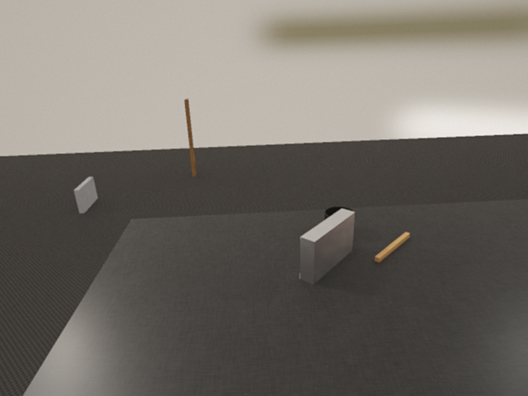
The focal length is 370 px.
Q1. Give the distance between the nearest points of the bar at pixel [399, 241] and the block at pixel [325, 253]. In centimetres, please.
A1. 5.4

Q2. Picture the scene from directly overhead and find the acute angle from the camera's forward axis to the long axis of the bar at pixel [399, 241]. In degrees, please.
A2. 45

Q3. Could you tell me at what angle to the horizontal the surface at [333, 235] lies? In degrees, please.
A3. 90

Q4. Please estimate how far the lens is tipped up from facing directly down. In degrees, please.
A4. 67

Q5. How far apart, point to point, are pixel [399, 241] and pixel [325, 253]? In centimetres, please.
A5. 20.7

